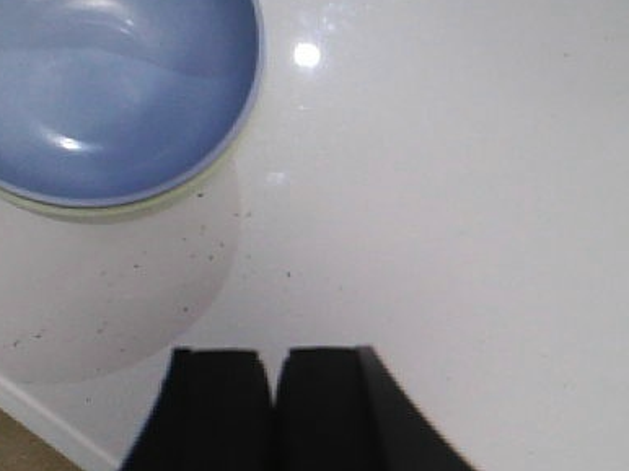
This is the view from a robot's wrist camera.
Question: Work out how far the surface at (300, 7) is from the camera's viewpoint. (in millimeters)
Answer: approx. 396mm

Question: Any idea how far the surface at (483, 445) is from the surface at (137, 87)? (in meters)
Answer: approx. 0.210m

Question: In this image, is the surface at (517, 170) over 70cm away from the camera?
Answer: no

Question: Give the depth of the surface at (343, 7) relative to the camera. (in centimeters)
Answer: approx. 39.9cm

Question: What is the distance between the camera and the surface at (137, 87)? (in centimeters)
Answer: approx. 35.0cm

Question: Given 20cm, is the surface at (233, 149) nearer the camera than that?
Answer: no

